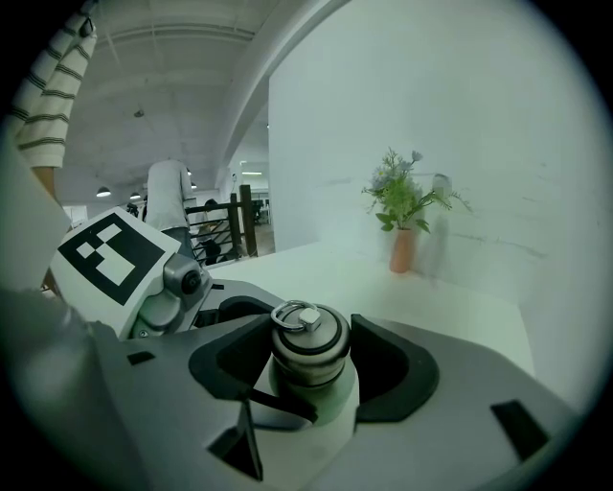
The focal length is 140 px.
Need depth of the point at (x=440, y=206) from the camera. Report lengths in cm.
29.7 centimetres
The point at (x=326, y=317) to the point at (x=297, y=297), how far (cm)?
24.4 centimetres
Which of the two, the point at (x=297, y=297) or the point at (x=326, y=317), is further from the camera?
the point at (x=297, y=297)
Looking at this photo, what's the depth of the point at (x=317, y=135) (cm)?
58.2 centimetres
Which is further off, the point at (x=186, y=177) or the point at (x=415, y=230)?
the point at (x=186, y=177)
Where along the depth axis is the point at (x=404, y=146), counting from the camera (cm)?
32.6 centimetres
